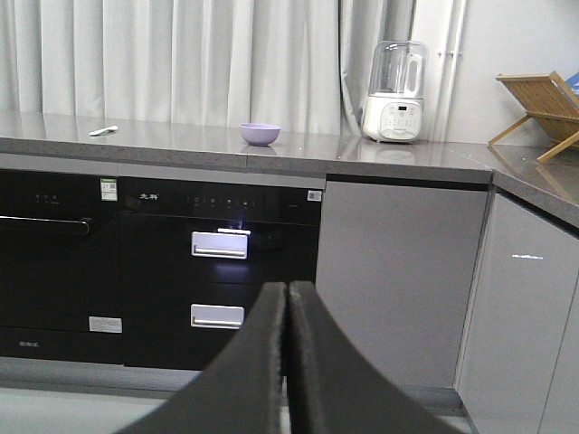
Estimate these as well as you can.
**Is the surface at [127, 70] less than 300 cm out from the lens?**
Yes.

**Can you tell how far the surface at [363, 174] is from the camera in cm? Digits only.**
127

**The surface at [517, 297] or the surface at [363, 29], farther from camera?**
surface at [363, 29]

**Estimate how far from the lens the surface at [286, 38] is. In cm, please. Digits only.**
178

